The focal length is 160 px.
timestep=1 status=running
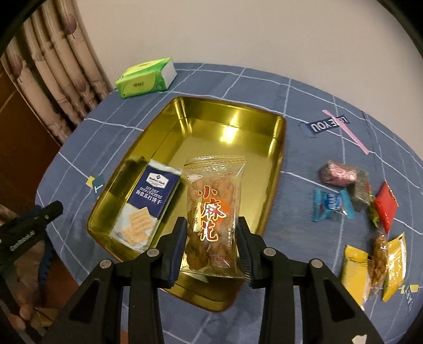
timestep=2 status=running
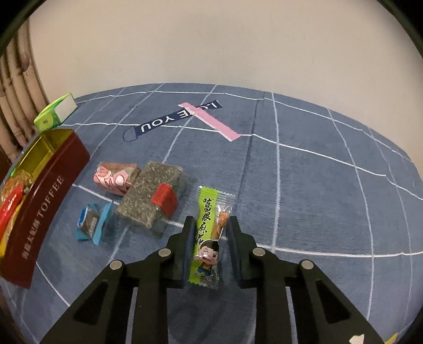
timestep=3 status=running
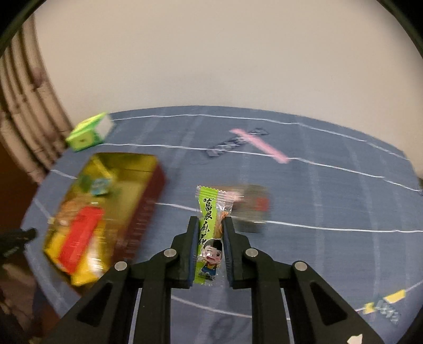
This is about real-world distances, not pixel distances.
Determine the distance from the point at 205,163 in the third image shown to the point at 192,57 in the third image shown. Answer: roughly 10.9 inches
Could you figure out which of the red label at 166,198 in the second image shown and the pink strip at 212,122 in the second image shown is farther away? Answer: The pink strip is farther.
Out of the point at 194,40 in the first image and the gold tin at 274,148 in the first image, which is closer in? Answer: The gold tin at 274,148 in the first image, it seems.
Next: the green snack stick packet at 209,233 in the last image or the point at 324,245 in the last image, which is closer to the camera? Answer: The green snack stick packet at 209,233 in the last image is the nearer one.
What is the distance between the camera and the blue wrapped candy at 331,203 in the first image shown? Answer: It's roughly 6.1 inches from the lens.
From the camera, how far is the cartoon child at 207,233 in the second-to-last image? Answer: It's 4.1 inches away.
